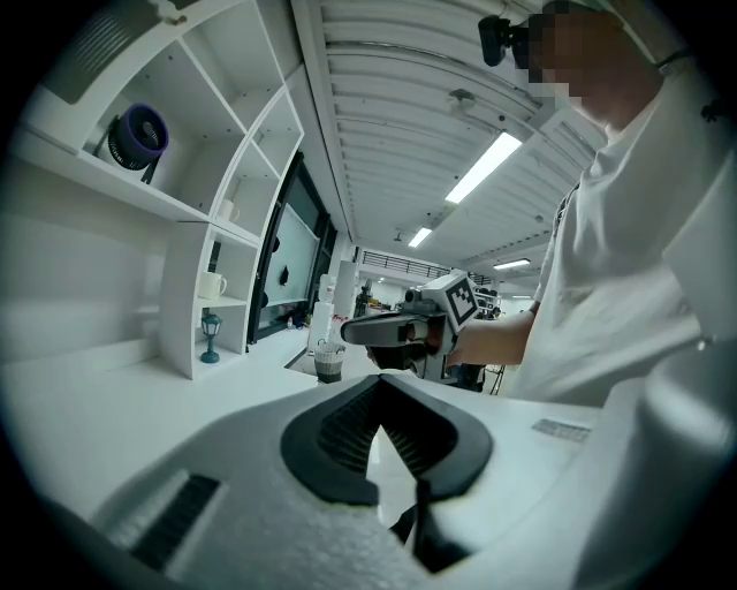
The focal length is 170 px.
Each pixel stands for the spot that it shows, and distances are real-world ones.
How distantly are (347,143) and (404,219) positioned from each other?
6.836 feet

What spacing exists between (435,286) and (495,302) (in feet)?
19.77

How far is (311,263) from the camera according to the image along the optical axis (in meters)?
3.26

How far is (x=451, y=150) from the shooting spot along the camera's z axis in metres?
1.56

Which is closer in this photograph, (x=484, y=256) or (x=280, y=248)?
(x=280, y=248)

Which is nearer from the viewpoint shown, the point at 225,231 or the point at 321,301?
the point at 225,231

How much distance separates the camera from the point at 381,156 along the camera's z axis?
75.73 inches

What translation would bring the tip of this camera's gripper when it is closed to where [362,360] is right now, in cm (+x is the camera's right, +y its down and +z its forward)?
(-16.5, 109.7, 277.9)

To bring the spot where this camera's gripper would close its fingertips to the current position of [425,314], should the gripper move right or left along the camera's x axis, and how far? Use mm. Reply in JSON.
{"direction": "right", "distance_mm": 64}

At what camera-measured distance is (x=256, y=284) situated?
1612 mm

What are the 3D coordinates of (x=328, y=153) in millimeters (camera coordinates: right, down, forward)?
(-513, -1691, 1737)

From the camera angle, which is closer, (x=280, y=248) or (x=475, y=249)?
(x=280, y=248)

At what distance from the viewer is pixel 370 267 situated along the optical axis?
4.71m

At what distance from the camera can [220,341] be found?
0.64 m

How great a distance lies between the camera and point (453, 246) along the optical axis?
14.010 ft

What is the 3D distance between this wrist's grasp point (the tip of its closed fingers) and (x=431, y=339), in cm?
13.2

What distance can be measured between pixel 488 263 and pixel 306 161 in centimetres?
498.6

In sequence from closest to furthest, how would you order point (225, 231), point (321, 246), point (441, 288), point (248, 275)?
point (441, 288) → point (225, 231) → point (248, 275) → point (321, 246)

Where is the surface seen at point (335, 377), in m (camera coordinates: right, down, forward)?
(-0.432, 1.019, 1.970)

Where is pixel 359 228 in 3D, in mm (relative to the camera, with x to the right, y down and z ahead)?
(-312, -1775, 4572)

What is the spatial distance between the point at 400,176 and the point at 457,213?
4.130ft

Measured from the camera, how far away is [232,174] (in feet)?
1.32

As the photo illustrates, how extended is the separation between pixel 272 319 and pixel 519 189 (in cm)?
394.8

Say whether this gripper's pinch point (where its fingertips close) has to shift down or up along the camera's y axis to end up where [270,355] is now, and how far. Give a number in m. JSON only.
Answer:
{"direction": "down", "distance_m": 0.575}

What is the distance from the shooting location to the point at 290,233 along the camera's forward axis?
220.7 cm

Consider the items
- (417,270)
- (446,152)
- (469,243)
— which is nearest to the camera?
(446,152)

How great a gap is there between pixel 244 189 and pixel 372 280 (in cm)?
410.8
